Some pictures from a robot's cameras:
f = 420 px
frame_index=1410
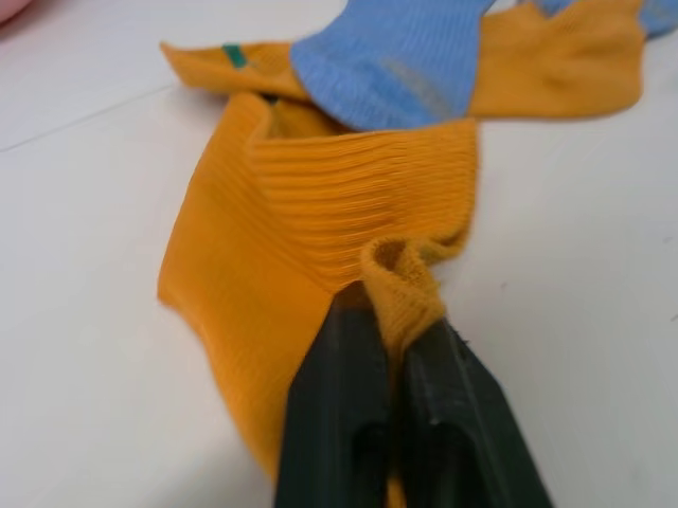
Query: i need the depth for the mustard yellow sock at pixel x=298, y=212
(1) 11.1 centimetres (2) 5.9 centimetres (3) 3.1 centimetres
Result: (1) 11.1 centimetres
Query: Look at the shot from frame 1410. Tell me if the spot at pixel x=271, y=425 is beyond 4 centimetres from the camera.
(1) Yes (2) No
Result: (1) Yes
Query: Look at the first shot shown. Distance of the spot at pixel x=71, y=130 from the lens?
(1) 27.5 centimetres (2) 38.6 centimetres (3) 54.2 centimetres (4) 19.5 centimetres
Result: (4) 19.5 centimetres
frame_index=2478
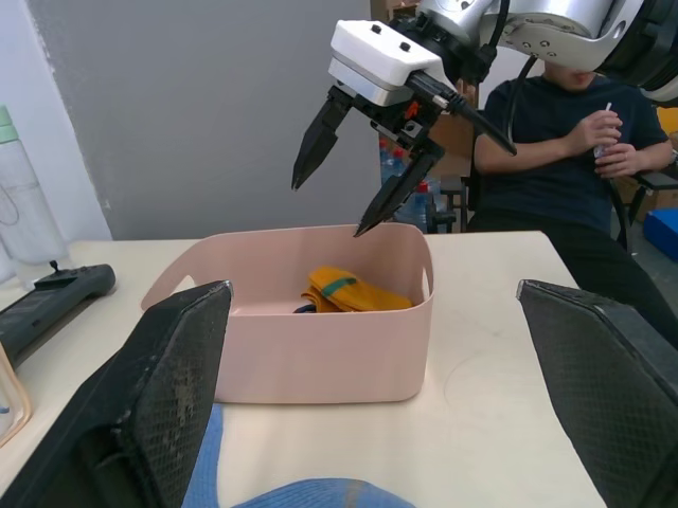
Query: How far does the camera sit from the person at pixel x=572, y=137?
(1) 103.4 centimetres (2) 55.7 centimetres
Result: (1) 103.4 centimetres
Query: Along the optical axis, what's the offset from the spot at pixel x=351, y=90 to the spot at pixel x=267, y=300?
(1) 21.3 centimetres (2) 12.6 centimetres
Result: (1) 21.3 centimetres
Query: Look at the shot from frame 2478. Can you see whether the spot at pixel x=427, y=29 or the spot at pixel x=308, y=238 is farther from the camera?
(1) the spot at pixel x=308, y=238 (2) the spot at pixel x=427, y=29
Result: (1) the spot at pixel x=308, y=238
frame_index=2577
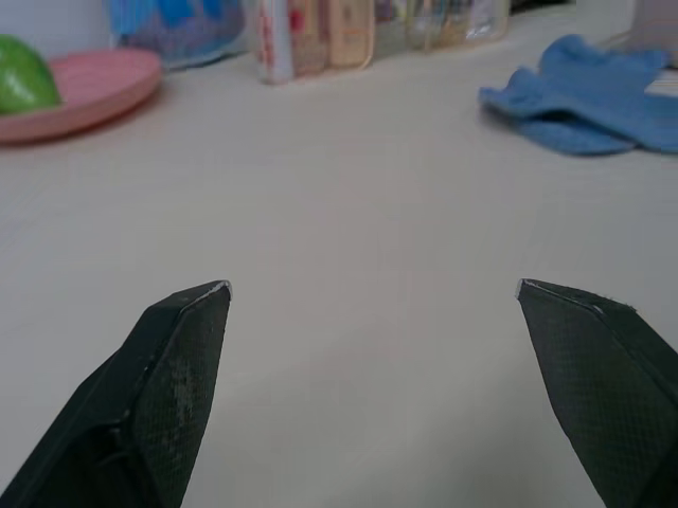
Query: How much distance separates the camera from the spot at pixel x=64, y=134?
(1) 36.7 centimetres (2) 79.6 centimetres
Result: (1) 36.7 centimetres
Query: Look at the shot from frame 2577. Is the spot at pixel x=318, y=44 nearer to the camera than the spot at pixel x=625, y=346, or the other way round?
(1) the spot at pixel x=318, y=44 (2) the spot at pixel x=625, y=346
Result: (2) the spot at pixel x=625, y=346
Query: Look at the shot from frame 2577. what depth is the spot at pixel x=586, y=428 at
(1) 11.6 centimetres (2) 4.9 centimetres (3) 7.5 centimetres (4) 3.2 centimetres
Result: (3) 7.5 centimetres
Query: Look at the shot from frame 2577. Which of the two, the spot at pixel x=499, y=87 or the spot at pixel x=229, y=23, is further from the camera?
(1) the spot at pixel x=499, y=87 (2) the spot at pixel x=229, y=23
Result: (2) the spot at pixel x=229, y=23
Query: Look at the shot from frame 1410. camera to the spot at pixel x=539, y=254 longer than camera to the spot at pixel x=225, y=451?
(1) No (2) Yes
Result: (2) Yes
